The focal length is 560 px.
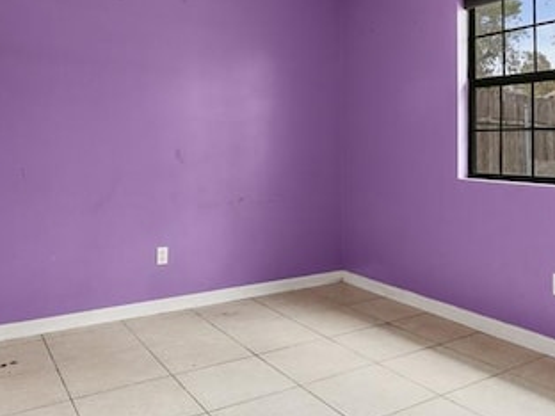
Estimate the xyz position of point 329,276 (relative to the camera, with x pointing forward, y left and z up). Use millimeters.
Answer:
(4736, -456, -560)

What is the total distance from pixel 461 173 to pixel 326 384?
1.63 metres

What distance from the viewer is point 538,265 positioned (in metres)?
3.06

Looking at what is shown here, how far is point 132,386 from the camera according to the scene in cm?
292

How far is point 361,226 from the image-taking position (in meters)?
4.51

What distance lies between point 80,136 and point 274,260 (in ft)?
5.58

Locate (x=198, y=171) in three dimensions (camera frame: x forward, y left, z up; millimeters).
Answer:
(4141, 559, 277)

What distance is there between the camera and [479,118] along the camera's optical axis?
3530 millimetres

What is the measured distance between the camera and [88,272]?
386 centimetres

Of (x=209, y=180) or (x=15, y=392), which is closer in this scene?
(x=15, y=392)

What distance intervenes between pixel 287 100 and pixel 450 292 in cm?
193

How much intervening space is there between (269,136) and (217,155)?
453 millimetres

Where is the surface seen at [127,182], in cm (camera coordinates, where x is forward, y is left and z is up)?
(391, 100, 19)

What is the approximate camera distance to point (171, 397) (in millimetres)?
2789

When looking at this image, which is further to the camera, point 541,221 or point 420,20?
point 420,20

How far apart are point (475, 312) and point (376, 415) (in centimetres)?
129

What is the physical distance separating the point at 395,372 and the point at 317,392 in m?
0.45

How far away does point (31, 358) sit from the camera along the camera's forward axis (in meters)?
3.35

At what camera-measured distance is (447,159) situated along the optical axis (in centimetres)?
363

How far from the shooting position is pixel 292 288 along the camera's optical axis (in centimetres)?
456
